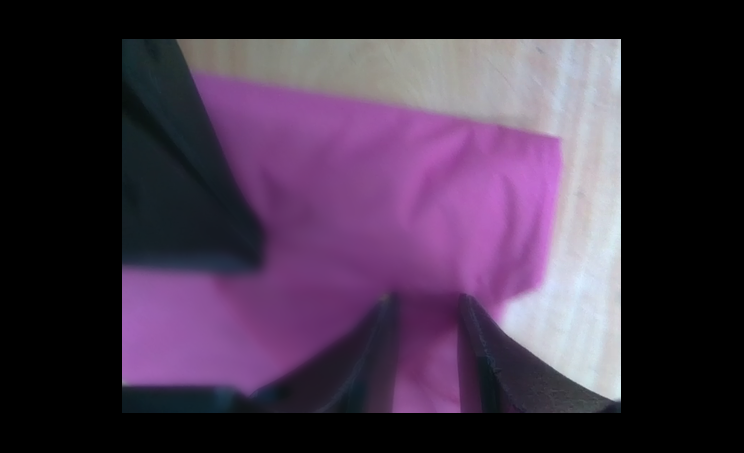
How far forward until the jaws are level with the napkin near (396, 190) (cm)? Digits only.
2.3

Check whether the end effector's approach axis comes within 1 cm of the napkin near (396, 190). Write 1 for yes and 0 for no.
0

